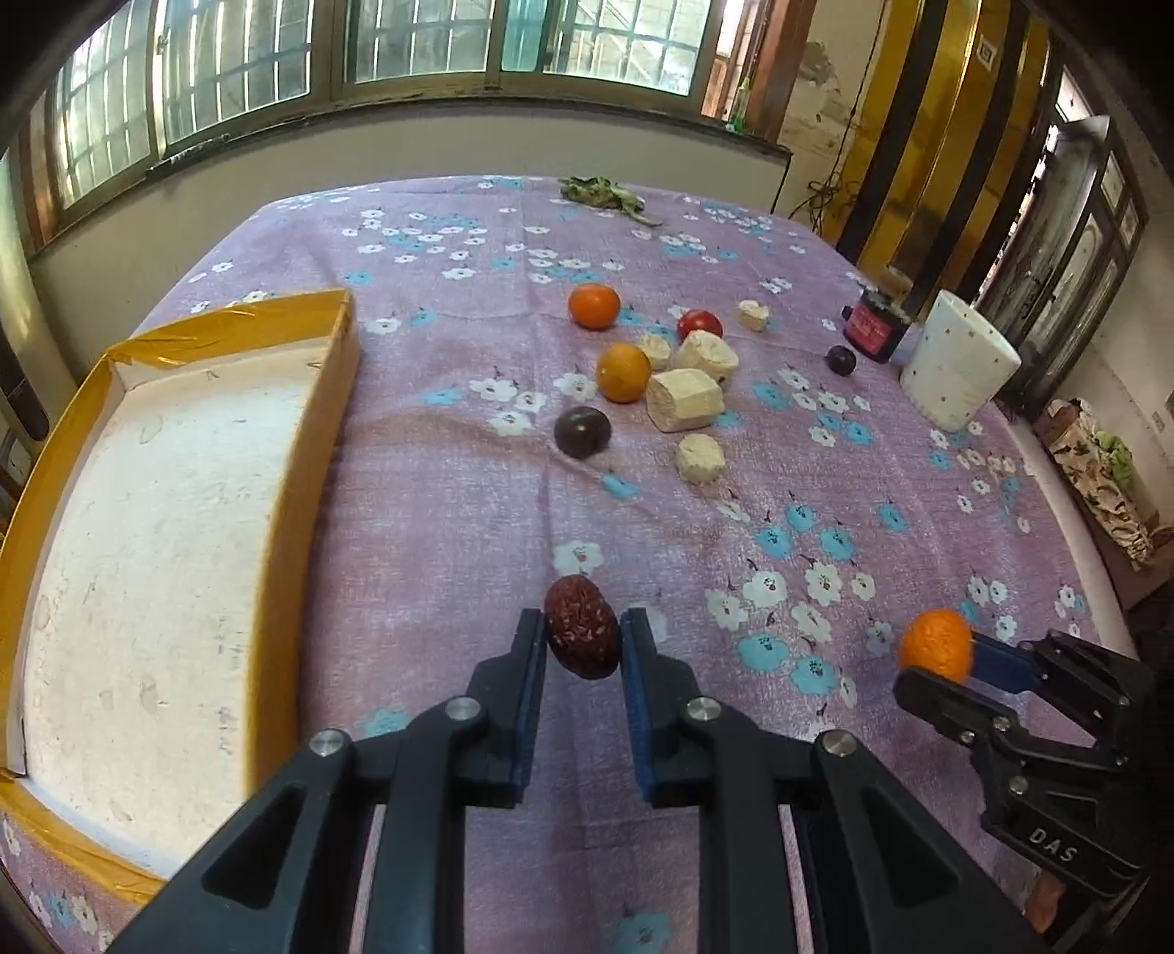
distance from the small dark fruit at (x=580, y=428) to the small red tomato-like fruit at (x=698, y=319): 13.9 cm
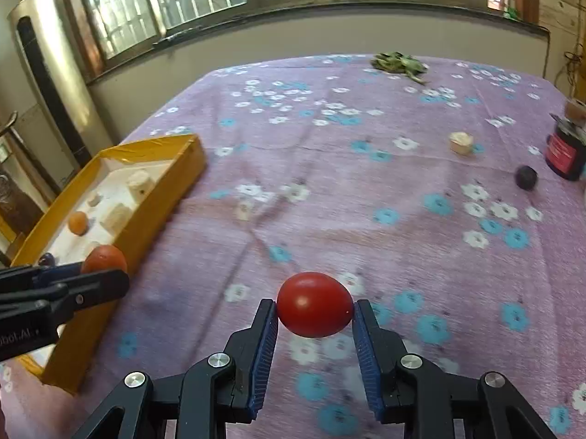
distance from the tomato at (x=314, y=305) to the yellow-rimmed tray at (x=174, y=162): 24.4 cm
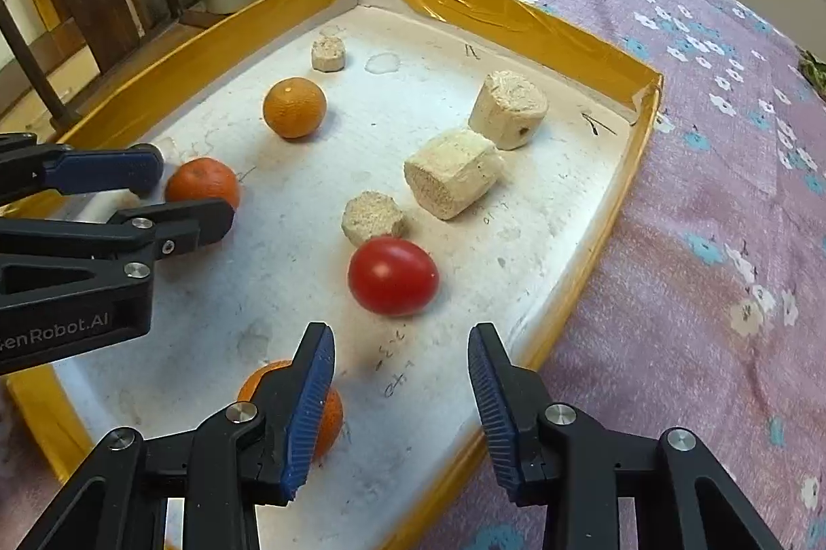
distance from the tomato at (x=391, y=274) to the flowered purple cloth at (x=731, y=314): 16.8 cm
